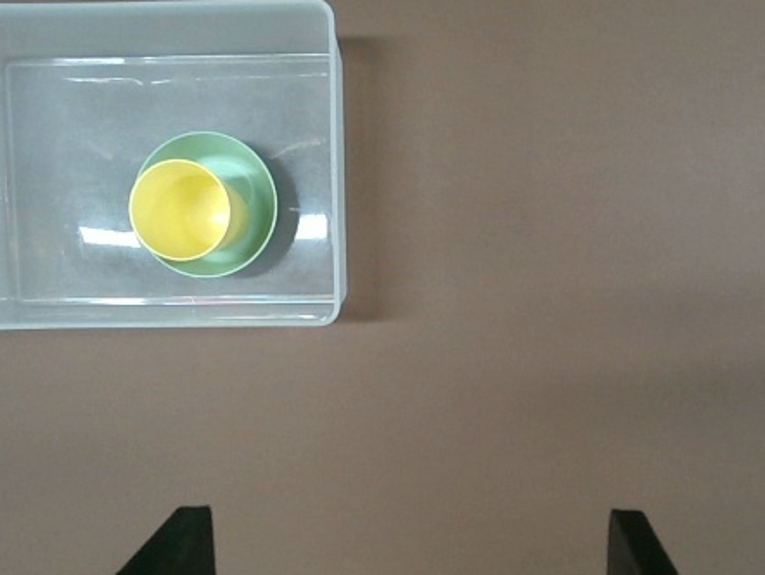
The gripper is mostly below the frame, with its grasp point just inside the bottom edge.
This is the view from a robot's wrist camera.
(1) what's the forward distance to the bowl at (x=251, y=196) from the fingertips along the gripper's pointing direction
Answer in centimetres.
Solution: 39.7 cm
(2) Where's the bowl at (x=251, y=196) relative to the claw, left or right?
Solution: left
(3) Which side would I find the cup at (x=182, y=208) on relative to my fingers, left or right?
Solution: left
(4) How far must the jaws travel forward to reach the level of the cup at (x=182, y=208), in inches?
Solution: 14.9 in
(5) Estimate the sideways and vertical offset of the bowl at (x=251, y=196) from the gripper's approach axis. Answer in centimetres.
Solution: 15.6 cm left / 11.0 cm up
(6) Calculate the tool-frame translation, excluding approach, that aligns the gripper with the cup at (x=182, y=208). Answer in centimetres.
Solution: 20.6 cm left / 9.9 cm up
